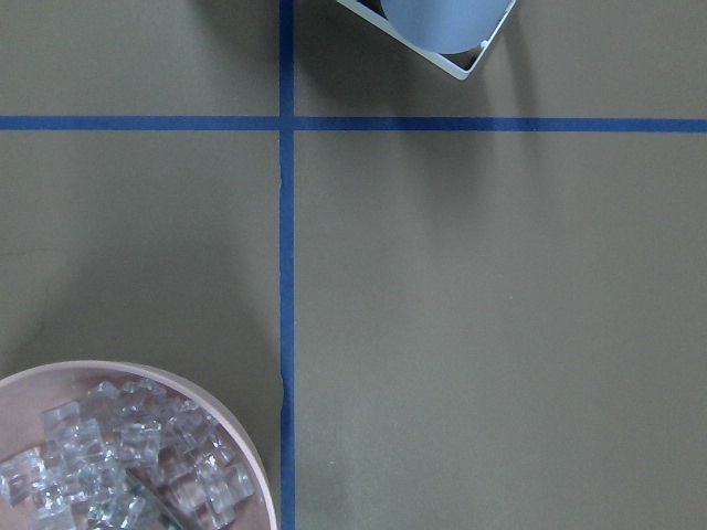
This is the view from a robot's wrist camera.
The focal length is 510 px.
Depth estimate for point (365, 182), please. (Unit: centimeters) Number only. 37.2
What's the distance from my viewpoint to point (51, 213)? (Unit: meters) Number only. 0.360
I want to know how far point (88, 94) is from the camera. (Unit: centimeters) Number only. 36.2
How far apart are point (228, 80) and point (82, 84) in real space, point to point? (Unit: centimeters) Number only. 10.3
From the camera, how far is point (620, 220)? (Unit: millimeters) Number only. 381
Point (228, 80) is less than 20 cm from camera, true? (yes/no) No.
